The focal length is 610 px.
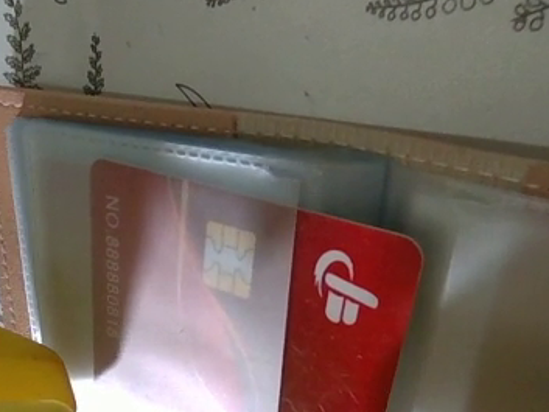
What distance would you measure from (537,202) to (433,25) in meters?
0.027

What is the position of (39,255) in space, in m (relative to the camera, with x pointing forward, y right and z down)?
(0.116, -0.047, 0.010)

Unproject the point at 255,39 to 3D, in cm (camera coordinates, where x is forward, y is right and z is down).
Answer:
(9.6, -0.3, -2.5)

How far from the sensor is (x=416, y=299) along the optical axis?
8.4 cm

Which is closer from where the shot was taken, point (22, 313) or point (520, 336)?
point (520, 336)

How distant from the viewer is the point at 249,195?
0.282 ft

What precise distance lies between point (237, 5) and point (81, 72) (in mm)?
35

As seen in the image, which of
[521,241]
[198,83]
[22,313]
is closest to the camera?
[521,241]

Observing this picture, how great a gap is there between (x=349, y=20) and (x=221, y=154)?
26mm

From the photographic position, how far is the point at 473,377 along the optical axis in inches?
3.21

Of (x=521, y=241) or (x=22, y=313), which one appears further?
(x=22, y=313)

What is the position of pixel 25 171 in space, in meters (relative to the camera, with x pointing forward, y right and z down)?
(0.111, -0.047, -0.007)

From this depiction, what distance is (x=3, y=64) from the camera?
4.75 inches

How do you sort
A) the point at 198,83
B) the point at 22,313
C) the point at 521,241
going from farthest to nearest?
the point at 22,313 → the point at 198,83 → the point at 521,241

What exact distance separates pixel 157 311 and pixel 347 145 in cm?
4.1

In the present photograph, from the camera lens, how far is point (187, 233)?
0.305ft

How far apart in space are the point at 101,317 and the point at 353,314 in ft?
0.166

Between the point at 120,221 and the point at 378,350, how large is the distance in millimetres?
47

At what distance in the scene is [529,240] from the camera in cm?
7.6

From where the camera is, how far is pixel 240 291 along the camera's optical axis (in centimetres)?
9.1

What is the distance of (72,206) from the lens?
0.106 metres

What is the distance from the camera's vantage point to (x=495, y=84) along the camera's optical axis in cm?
8.3

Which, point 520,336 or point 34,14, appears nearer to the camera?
point 520,336
